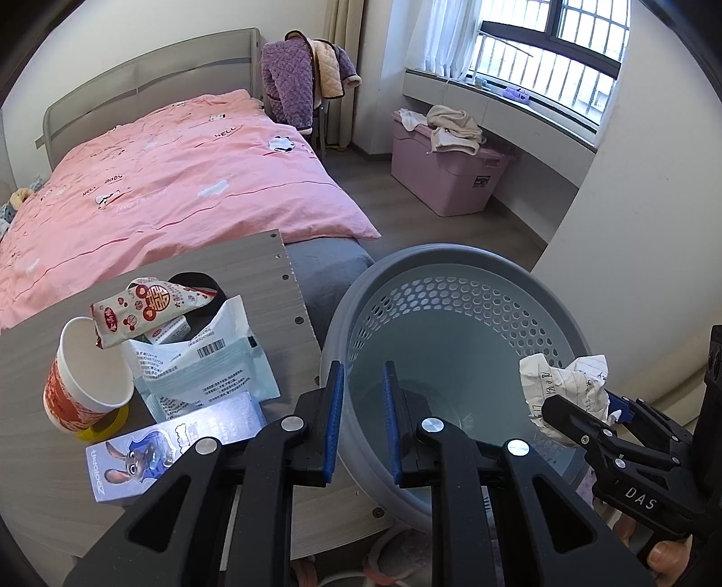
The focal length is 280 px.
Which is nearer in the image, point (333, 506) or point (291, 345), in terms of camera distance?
point (333, 506)

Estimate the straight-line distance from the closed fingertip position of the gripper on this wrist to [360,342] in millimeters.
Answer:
138

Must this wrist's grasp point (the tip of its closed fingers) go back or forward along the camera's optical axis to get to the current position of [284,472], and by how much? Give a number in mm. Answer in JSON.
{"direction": "back", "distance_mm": 72}

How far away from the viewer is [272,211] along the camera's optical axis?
1.536 feet

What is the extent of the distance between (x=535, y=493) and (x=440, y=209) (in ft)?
5.218

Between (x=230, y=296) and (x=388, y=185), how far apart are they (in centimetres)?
164.9

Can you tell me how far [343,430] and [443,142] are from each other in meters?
1.352

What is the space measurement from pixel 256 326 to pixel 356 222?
1.225ft

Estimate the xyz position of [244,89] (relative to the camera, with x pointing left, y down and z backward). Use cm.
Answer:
(84.7, -157.8, -139.7)

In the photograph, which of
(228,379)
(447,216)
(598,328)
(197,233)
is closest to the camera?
(228,379)

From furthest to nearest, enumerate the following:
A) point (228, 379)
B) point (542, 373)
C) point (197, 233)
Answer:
1. point (197, 233)
2. point (228, 379)
3. point (542, 373)

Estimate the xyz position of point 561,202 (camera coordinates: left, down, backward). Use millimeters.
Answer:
(-1142, -607, -1204)

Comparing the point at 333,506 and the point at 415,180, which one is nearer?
the point at 333,506

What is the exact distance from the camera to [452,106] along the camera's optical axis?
3.963 ft

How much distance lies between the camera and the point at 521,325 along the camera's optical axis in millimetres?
288

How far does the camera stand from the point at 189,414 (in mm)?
141

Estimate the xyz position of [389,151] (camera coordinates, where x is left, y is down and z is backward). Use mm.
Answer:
(-208, -1197, -1867)

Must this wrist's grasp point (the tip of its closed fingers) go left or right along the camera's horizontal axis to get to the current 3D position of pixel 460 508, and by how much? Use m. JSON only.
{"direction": "right", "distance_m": 0.022}

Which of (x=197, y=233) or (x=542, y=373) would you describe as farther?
(x=197, y=233)

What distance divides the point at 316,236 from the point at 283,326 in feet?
0.999

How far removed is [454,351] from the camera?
1.199 ft

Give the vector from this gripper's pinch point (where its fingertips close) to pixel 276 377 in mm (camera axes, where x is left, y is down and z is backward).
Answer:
(64, 17, -69)

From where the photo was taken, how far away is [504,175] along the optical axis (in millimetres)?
1498

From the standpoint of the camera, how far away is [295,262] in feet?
1.507

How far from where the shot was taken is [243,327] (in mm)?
175

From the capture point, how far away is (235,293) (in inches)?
9.59

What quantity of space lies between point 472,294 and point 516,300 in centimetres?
5.3
